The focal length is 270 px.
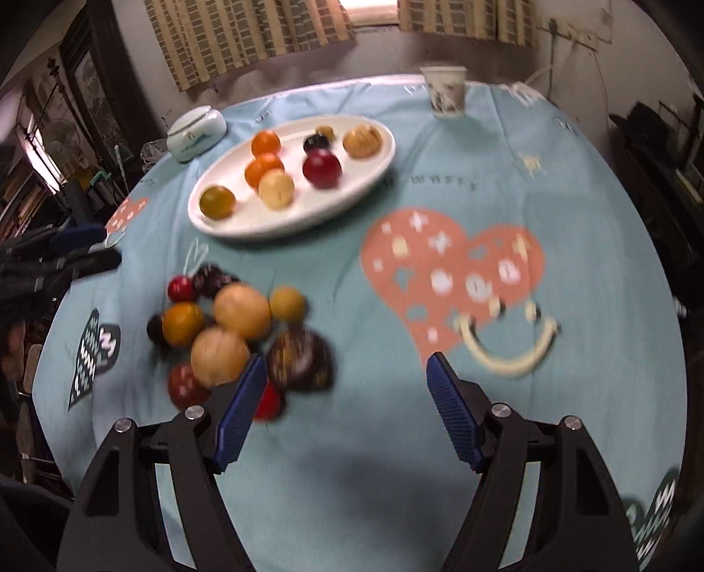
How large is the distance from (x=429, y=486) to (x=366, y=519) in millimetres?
43

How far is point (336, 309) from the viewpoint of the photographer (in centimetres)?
19.7

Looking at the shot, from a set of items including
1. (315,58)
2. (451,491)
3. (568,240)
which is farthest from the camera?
(315,58)

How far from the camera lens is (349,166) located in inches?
11.43

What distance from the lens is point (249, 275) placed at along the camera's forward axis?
22.9 centimetres

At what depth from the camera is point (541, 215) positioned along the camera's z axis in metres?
0.199

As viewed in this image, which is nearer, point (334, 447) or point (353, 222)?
point (334, 447)

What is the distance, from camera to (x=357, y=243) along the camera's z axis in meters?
0.225

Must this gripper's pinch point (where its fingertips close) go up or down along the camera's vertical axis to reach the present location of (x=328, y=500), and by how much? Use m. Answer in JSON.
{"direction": "down", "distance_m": 0.093}

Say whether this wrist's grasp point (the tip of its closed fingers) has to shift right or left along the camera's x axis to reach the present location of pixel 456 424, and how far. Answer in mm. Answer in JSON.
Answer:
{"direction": "right", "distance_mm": 35}

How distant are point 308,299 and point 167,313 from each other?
0.408 feet

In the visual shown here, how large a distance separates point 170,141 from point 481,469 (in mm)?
633

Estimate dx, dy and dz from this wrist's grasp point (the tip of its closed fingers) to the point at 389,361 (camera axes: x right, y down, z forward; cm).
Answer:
(2.5, 1.1, 4.1)

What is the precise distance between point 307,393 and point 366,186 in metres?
0.172

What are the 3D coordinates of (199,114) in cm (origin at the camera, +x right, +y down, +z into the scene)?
(-29.9, -34.7, 39.9)

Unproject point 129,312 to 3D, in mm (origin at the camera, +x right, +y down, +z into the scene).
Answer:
(-260, 30, 242)

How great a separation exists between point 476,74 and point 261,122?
0.839 metres

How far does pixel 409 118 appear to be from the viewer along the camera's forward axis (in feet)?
1.143

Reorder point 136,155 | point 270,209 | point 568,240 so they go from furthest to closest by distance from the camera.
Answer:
point 136,155
point 270,209
point 568,240

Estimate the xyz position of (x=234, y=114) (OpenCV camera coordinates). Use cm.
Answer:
(-29.6, -45.0, 55.2)

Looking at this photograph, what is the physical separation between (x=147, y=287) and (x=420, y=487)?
33.3 cm

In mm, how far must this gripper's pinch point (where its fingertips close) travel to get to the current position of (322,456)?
72

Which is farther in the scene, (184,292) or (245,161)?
(245,161)

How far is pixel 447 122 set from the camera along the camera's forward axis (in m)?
0.321

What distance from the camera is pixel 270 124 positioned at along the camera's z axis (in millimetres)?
430

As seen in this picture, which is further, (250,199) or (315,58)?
(315,58)

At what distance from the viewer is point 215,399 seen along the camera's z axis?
0.079m
